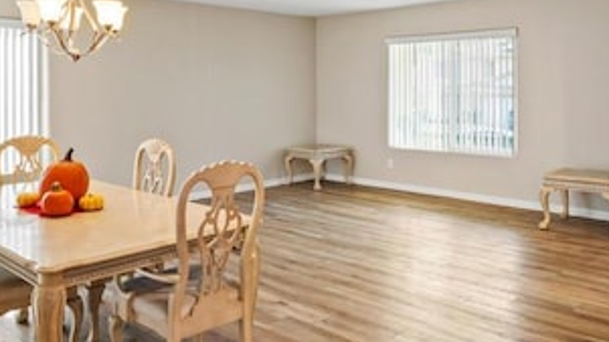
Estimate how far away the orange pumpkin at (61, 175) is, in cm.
309.5
